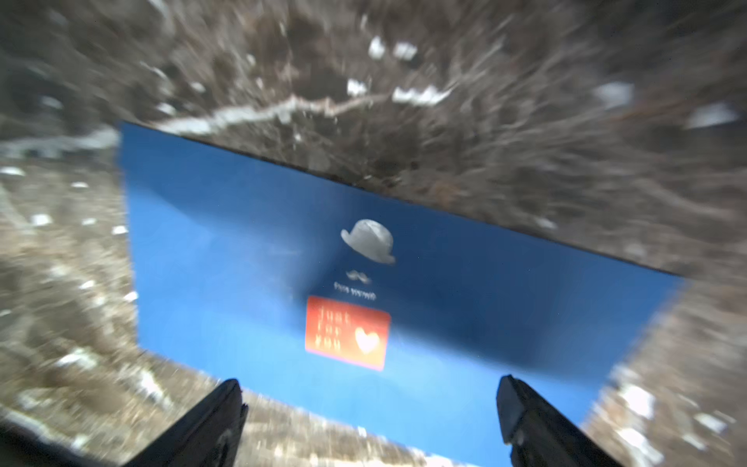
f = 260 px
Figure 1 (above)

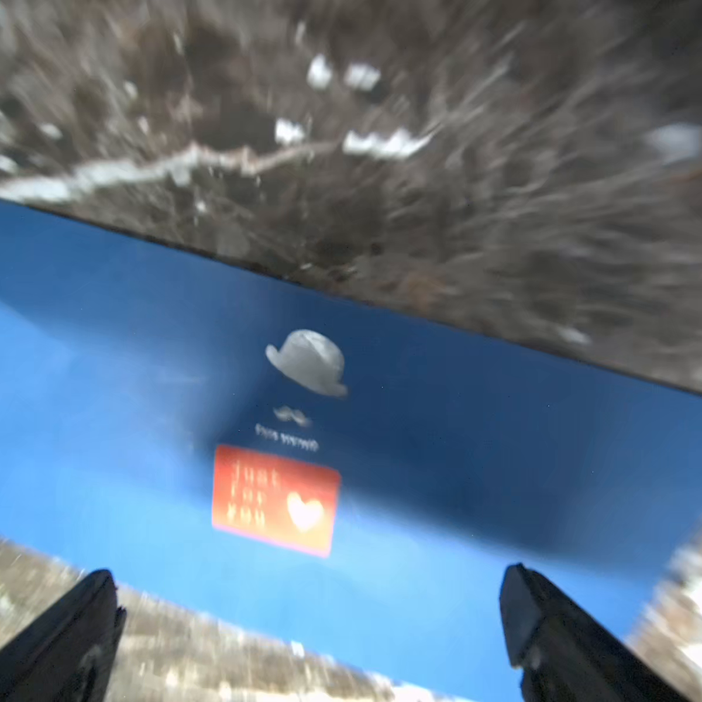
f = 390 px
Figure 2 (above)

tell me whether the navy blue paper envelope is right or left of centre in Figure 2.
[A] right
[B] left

B

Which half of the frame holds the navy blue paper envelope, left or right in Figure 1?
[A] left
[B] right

A

